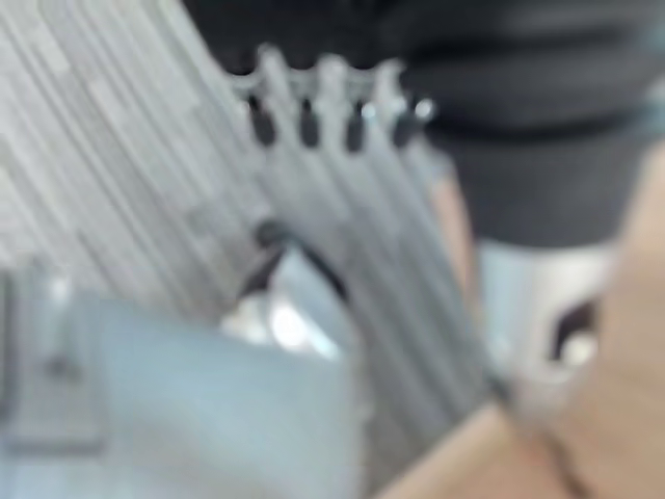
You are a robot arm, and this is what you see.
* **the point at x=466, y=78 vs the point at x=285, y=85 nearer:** point at x=466, y=78
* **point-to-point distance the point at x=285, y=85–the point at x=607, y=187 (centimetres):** 64.5
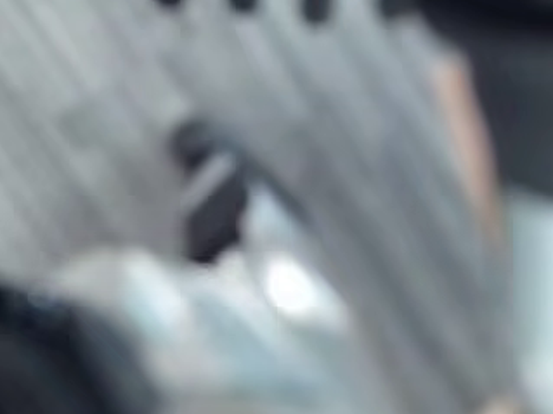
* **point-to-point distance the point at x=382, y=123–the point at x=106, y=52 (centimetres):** 37.4
